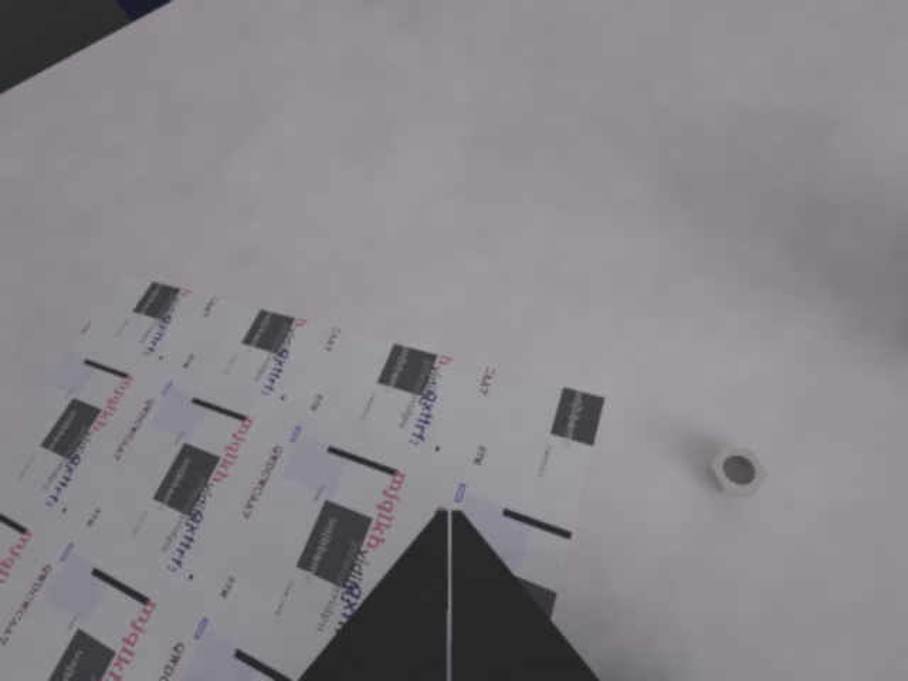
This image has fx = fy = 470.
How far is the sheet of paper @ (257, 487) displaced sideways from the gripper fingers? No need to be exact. 9 centimeters to the left
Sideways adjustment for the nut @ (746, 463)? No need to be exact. 11 centimeters to the right
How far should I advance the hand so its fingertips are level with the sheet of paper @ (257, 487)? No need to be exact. 7 centimeters
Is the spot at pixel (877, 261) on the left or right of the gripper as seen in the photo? Right
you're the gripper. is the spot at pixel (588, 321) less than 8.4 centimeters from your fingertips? No
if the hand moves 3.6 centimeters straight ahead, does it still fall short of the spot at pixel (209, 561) Yes
